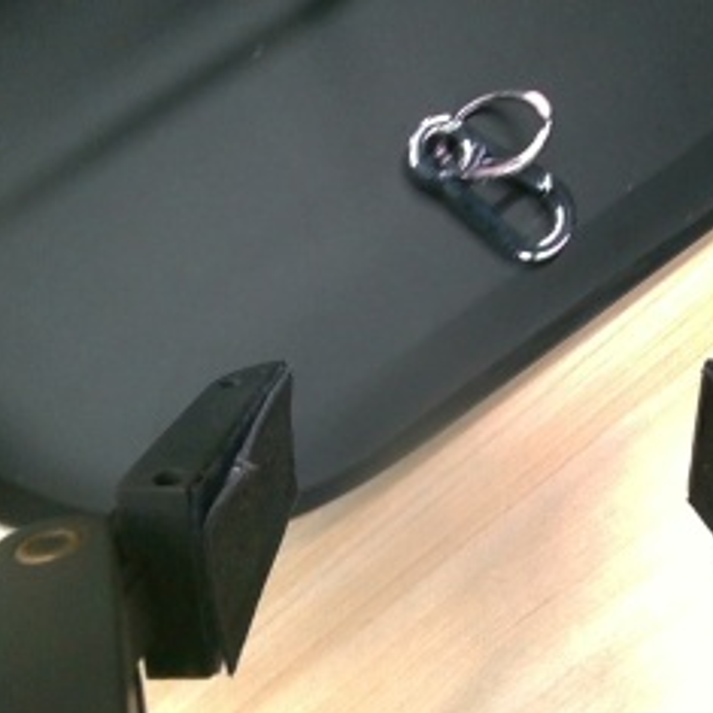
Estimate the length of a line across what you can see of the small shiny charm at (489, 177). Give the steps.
Real size ~ 4.3 cm
Edge pixels: (472, 101), (506, 254)
Apparent size = sqrt((506 - 472)**2 + (254 - 101)**2) = 157 px
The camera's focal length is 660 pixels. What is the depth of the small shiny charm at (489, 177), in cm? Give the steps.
Depth = focal length * real size / apparent size = 660 * 4.3 / 157 = 18.1 cm
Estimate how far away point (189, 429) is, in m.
0.081
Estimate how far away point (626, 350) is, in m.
0.181
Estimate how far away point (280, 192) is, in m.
0.167
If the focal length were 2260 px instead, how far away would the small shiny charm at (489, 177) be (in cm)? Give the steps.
Depth = focal length * real size / apparent size = 2260 * 4.3 / 157 = 61.9 cm
